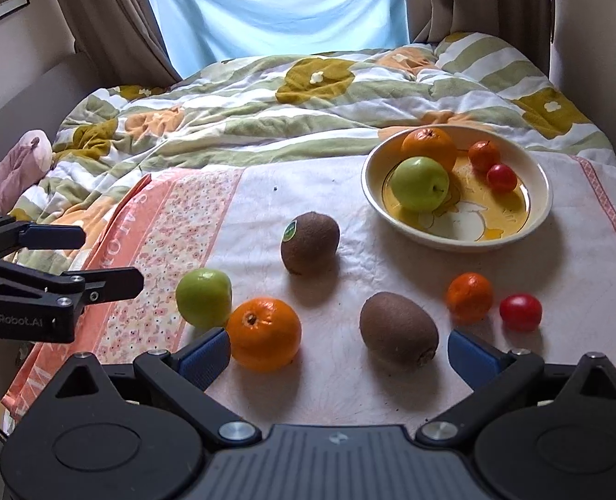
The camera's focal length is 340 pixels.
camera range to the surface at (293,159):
75.5cm
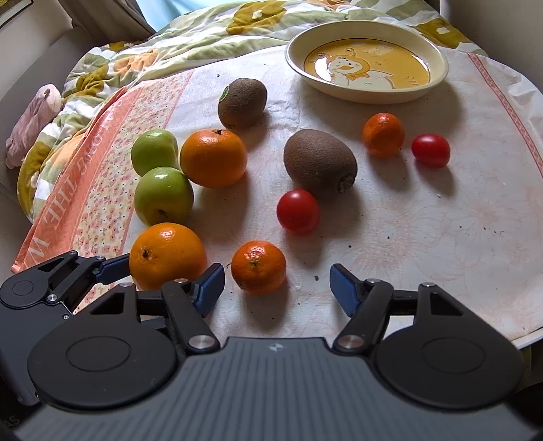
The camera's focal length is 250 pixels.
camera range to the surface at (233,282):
18.1cm
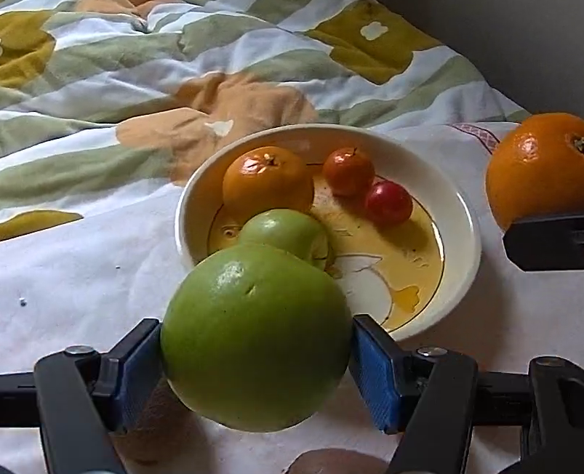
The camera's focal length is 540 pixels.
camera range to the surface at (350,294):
33.9cm
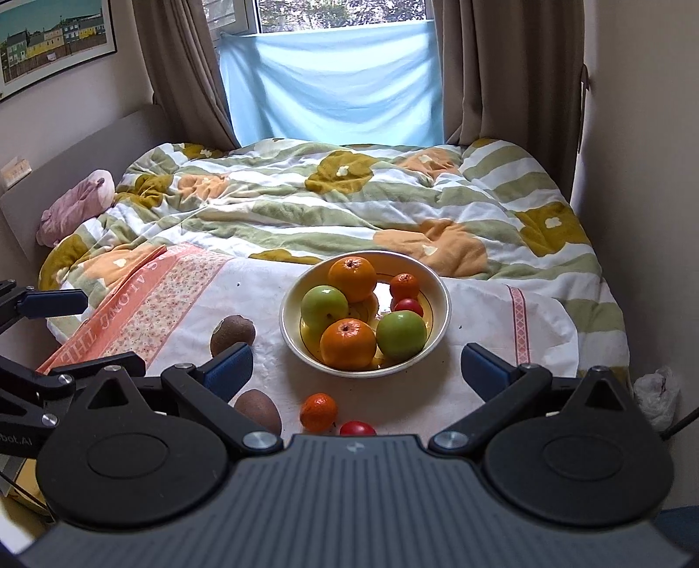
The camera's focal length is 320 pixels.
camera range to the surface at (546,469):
4.2cm
